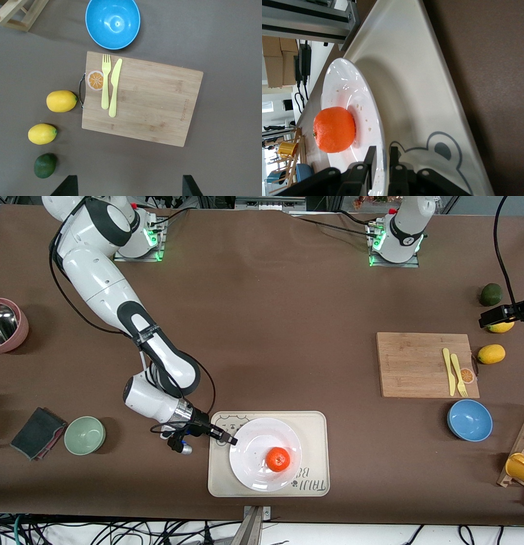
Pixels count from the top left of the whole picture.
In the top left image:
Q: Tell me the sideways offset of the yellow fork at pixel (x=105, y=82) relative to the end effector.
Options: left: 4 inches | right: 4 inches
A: left: 4 inches
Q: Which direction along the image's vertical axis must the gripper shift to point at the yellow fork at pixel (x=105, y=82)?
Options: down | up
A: up
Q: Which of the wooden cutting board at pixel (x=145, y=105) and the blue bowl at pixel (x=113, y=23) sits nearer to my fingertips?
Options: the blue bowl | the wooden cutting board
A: the wooden cutting board
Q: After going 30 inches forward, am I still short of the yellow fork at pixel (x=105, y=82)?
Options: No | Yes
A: No
